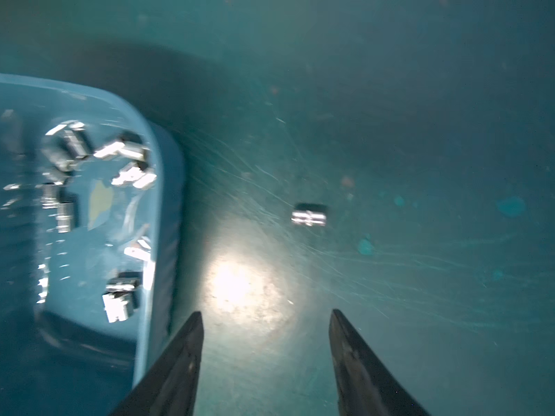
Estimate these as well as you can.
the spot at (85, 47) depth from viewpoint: 19.2 centimetres.
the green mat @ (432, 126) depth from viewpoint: 19.7 centimetres.
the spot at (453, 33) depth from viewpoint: 18.8 centimetres.
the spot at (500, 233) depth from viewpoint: 20.6 centimetres.
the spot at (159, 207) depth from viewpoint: 14.1 centimetres.
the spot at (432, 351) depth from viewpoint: 21.9 centimetres.
